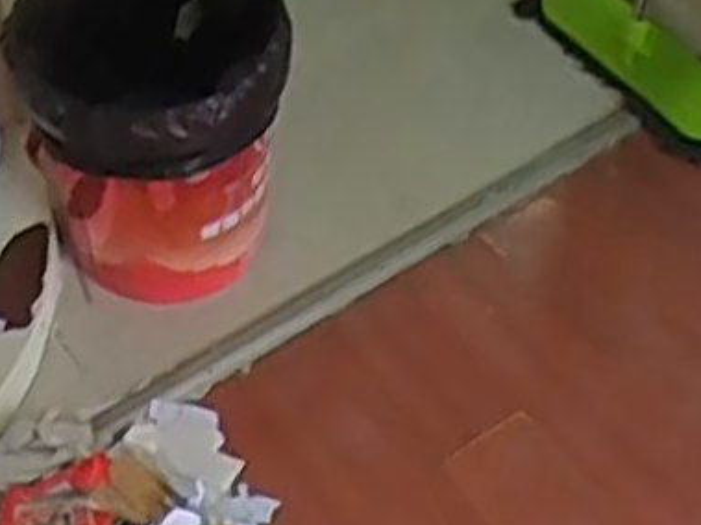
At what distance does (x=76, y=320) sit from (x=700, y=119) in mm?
916

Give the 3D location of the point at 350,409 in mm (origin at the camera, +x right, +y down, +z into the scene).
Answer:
(0, 181, 1571)

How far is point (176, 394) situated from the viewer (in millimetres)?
1531

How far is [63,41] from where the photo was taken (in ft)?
4.818

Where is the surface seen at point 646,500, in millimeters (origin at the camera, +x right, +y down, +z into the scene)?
(350, 281, 1519)

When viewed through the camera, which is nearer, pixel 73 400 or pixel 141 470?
pixel 141 470

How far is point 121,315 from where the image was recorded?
1630mm

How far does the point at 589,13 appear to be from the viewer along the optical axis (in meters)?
1.827

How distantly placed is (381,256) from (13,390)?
1.656 ft

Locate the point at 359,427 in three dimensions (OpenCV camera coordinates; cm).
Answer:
(1.1, 20.2, 156.1)

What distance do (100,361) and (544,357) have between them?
0.560m

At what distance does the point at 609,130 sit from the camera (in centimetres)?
187.6

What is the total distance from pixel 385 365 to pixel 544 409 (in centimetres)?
20.3

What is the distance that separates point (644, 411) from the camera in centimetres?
156.6

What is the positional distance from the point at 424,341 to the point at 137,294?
0.374m

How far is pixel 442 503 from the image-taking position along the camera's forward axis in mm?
1519

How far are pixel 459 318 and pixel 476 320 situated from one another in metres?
0.021

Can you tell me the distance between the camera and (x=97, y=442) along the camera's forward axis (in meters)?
1.487

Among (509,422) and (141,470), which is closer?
(141,470)

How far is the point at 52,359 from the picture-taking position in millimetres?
1552
